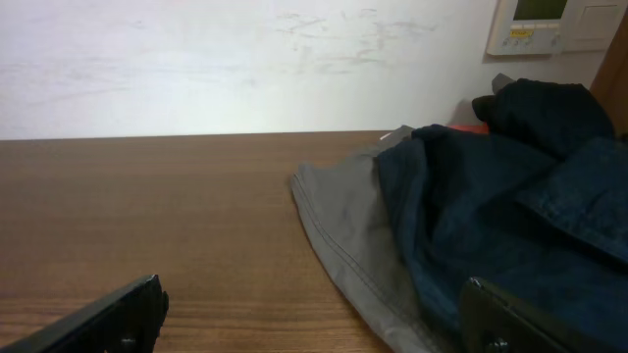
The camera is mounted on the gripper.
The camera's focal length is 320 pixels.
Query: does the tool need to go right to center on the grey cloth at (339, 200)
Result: Yes
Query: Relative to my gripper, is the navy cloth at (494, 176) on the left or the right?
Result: Right
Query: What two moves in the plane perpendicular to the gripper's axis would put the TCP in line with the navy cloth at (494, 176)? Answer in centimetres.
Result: Right by 20.9 centimetres, down by 8.1 centimetres
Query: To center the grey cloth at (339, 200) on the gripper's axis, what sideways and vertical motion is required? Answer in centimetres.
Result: Right by 3.4 centimetres, down by 12.8 centimetres
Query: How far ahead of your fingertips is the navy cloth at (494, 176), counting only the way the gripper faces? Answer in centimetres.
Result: 26.1 centimetres
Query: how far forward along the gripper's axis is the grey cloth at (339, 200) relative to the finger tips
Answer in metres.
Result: 0.288 metres
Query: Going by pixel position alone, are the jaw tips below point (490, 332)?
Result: No
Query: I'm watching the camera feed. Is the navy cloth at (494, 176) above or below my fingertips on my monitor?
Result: Above
